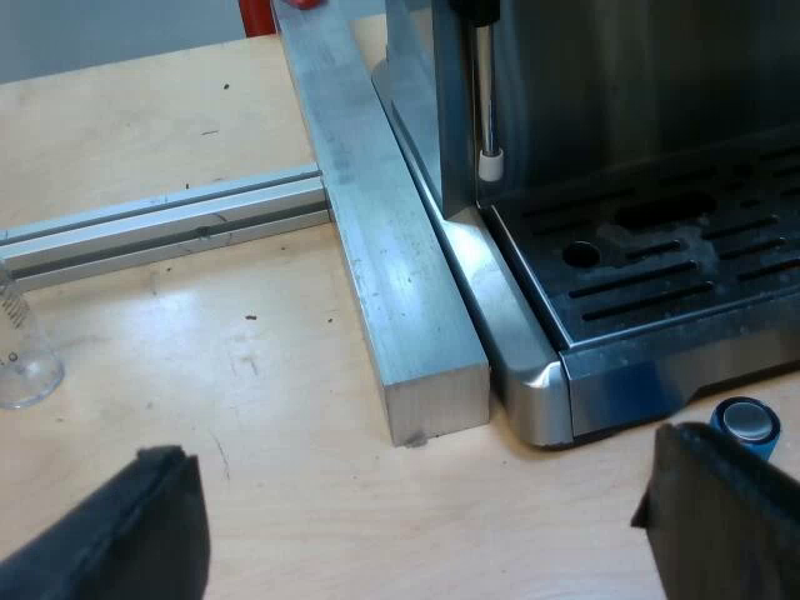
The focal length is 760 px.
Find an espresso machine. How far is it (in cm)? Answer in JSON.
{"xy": [650, 288], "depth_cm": 36.8}
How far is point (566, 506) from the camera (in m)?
0.357
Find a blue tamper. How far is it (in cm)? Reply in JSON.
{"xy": [748, 426], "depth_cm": 29.8}
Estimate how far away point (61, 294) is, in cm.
48.6
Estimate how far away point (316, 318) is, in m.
0.452
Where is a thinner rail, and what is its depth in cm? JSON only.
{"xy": [176, 224], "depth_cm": 48.3}
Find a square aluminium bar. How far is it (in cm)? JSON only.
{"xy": [375, 239], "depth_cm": 41.8}
